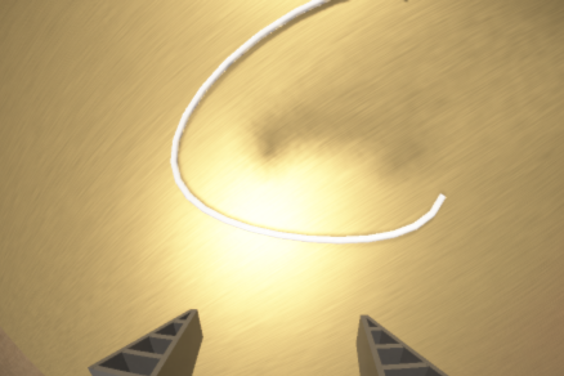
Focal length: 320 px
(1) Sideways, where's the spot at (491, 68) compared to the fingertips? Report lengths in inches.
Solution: Right 5.7 inches.
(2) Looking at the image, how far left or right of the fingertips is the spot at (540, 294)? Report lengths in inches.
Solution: Right 9.7 inches.
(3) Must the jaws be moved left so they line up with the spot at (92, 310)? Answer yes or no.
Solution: Yes.
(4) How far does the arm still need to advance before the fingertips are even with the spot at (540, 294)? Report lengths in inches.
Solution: Approximately 4.2 inches.
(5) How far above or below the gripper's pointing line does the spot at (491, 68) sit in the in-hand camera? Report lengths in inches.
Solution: Up 4.9 inches.
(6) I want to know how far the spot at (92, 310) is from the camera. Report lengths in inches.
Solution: Approximately 11.0 inches.
